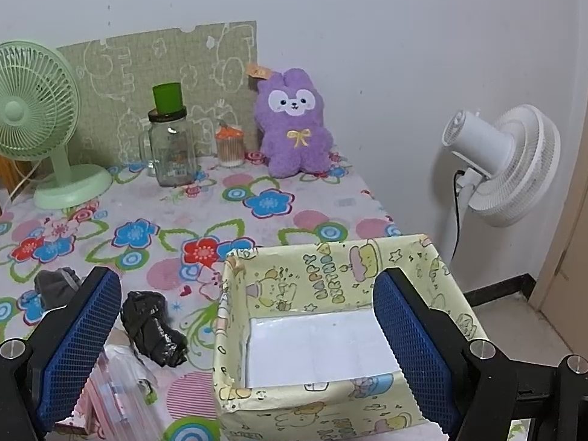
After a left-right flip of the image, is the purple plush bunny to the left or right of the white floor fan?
right
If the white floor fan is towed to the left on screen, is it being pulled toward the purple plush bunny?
yes
